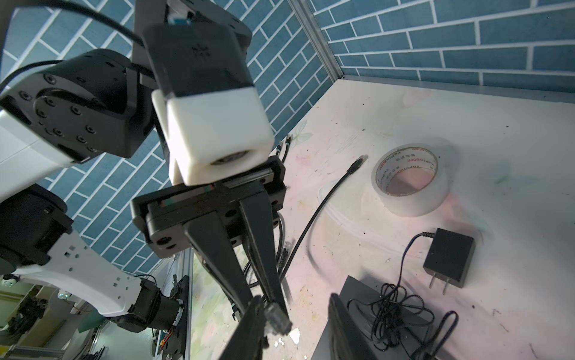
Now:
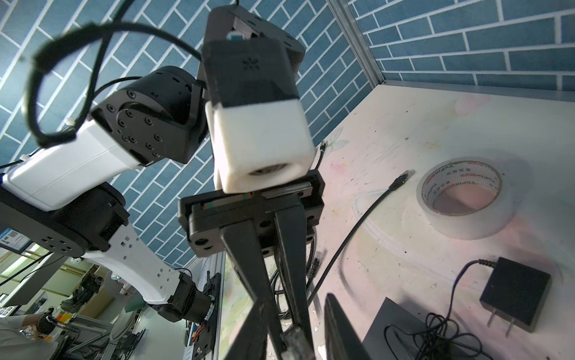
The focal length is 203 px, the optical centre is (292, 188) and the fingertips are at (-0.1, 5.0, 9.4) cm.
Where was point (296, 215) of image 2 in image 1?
[261, 201]
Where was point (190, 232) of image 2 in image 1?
[150, 232]
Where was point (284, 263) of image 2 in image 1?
[253, 248]
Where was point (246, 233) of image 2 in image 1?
[211, 225]
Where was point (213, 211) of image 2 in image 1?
[173, 207]
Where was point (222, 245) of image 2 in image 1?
[187, 240]
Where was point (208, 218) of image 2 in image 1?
[168, 215]
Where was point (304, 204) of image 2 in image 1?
[267, 189]
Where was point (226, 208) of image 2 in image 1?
[187, 202]
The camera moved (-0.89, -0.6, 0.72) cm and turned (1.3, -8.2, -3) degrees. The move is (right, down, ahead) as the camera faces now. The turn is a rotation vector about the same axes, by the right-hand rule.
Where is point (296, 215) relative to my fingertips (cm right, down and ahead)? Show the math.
In image 1: (261, 201)
Lens distortion: small, but non-square pixels can throw off triangulation
Depth ≈ 12.4 cm
Right of the camera = (x - centre x) · depth / focal length = (296 - 292) · 12.4 / 203 = 0.2 cm
Down from the camera = (y - centre y) · depth / focal length = (215 - 188) · 12.4 / 203 = 1.6 cm
Offset = (right, down, depth) - fingertips = (0.2, 1.6, 12.4) - (-0.1, 5.0, 9.4) = (0.3, -3.4, 3.0) cm
Between the fingers? no
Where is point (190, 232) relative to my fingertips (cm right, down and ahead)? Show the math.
In image 1: (150, 232)
Lens distortion: small
Corrected for the turn = (150, 232) rotated by (-1.3, 8.2, 3) degrees = (187, 227)
Disparity in y = 227 - 232 = -5 px, too small to triangulate
Depth ≈ 10.9 cm
Right of the camera ≈ -5.5 cm
Down from the camera ≈ 2.2 cm
Offset = (right, down, depth) - fingertips = (-5.5, 2.2, 10.9) - (-0.1, 5.0, 9.4) = (-5.4, -2.8, 1.5) cm
Between the fingers? no
